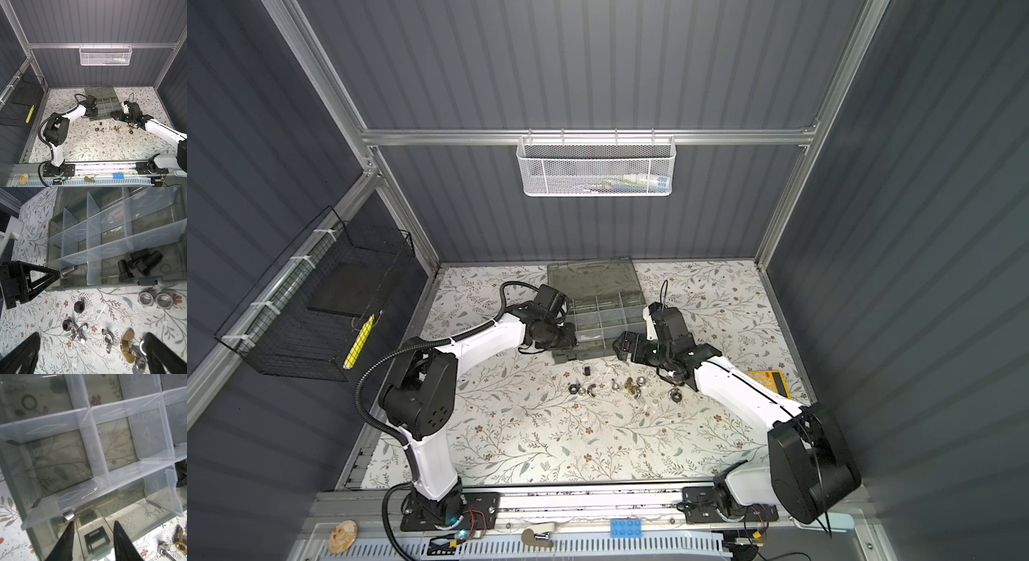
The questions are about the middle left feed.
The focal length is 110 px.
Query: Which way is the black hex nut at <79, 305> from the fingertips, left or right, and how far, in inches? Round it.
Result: 1 inch to the left
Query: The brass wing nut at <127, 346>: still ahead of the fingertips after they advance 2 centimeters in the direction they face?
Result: yes
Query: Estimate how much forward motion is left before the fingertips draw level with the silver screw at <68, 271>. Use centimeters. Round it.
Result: 20 centimeters
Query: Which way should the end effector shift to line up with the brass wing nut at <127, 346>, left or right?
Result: right
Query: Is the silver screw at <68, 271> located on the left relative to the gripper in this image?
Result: yes
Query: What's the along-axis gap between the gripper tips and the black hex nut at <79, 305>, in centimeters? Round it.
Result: 13 centimeters
